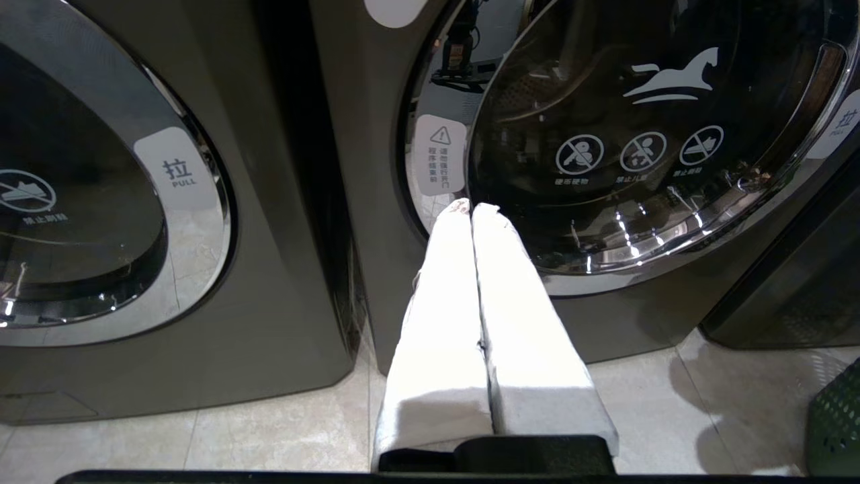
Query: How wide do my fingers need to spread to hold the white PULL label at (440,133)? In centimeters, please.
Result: 5.4 cm
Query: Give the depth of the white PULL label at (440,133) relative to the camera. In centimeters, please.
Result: 43.9 cm
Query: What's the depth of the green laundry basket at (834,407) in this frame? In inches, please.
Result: 29.8 in
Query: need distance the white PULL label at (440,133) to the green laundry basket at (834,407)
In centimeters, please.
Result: 85.4 cm
